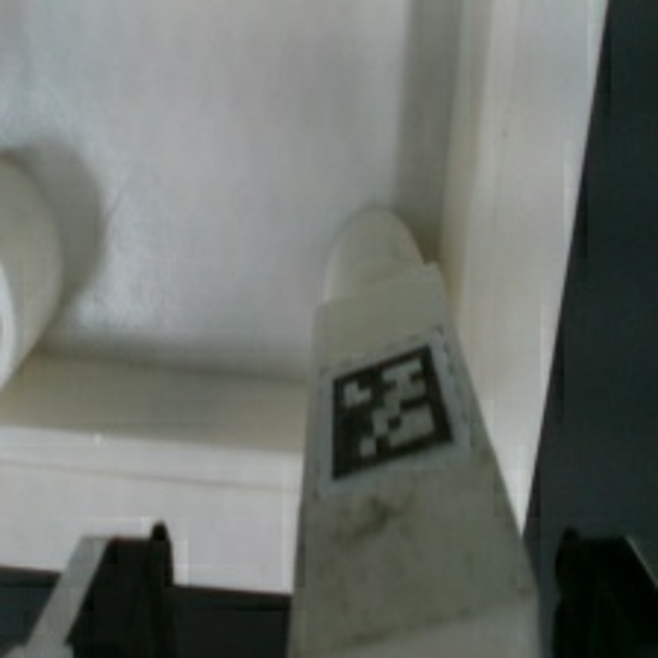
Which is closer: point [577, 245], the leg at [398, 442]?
Closer: the leg at [398, 442]

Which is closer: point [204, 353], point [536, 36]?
Closer: point [536, 36]

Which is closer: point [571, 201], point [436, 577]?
Closer: point [436, 577]

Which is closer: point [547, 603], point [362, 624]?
Closer: point [362, 624]

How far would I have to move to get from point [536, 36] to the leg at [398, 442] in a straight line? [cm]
I get 6.9 centimeters.

